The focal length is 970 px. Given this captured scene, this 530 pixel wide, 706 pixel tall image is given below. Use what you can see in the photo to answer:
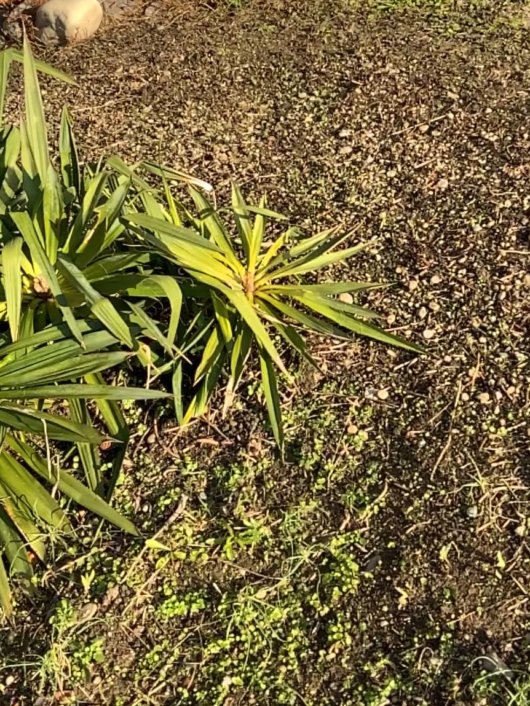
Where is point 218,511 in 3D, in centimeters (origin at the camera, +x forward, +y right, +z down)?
(195, -9, 31)

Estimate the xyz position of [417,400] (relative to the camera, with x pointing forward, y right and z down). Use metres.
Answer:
(2.07, 0.32, 0.10)

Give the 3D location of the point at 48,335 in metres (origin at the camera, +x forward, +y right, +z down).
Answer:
(2.16, -0.47, -0.04)

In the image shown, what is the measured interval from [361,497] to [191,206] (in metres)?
1.07

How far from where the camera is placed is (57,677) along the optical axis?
5.56ft

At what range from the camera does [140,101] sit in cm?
382

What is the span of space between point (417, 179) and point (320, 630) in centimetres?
165

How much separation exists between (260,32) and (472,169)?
1.83 metres

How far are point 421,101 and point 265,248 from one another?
140cm

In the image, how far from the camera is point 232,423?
2120mm

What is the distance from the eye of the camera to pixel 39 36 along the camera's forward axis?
15.3 feet

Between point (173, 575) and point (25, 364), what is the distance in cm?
57

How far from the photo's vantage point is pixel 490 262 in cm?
246

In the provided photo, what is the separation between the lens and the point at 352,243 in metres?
2.68

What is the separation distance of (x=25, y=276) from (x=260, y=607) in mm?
920

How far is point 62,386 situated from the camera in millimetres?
2129

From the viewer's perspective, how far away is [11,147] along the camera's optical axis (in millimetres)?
2285

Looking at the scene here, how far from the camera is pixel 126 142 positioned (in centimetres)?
349
